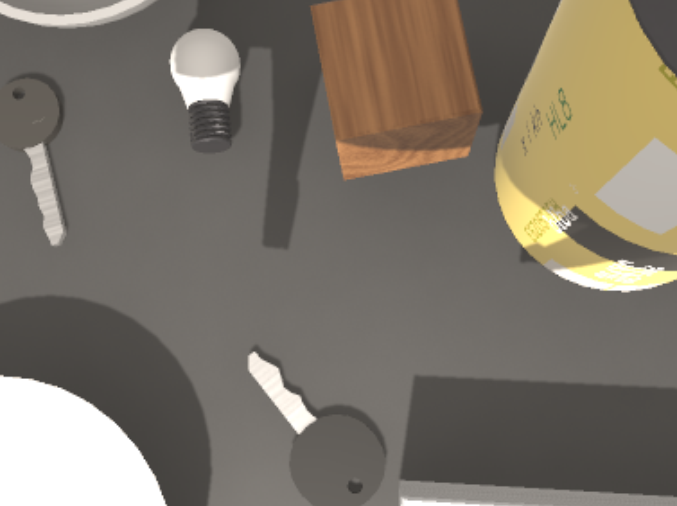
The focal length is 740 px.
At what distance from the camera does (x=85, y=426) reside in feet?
0.636

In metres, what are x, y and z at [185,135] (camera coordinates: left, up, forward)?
(0.046, 0.035, 0.224)

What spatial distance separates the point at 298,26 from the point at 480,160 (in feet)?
0.226

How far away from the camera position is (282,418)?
0.678 ft

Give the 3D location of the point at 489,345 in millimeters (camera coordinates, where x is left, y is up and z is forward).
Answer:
(-42, -26, 207)

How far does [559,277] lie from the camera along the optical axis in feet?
0.685

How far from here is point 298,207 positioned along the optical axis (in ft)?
0.714

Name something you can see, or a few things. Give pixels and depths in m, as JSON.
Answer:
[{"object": "cube", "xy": [397, 78], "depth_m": 0.184}, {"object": "key", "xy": [325, 447], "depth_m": 0.202}, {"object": "bulb", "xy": [207, 85], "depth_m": 0.208}]

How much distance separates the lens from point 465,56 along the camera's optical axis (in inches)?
7.24

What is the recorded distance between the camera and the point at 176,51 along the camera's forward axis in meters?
0.210

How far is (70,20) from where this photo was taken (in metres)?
0.206

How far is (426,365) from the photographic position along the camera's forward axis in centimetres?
20.7
